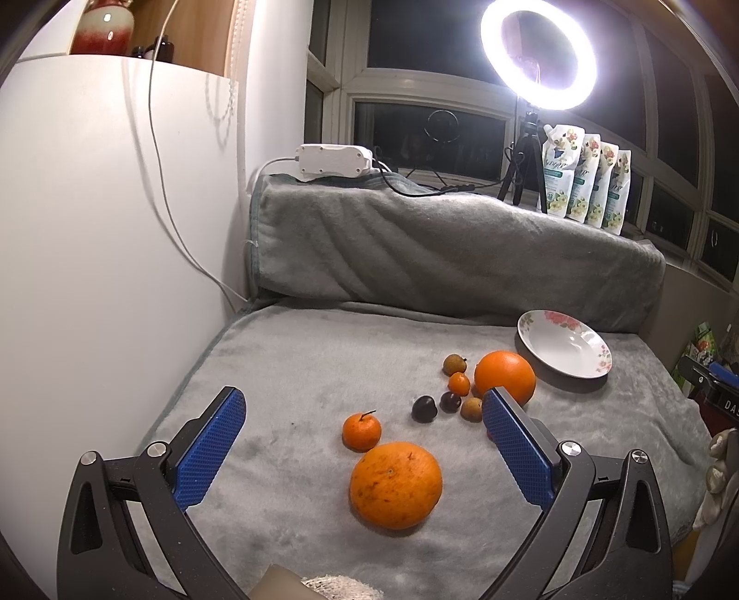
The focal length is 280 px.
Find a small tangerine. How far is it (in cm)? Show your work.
Location: (361, 430)
Opposite edges: (341, 437), (381, 428)
Size in the image = sqrt((381 - 341)^2 + (437 - 428)^2) = 41 px
Physical size: about 3.7 cm
Distance from the camera = focal length * physical size / size in the image = 280 * 3.7 / 41 = 25.3 cm
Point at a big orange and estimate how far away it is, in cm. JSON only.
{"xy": [395, 485], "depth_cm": 16.9}
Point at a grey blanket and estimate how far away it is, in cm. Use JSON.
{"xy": [300, 369], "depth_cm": 33.9}
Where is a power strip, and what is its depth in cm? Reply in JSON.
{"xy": [333, 162], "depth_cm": 40.4}
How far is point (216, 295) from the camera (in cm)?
38.4
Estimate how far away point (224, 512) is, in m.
0.168
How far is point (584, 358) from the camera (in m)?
0.353
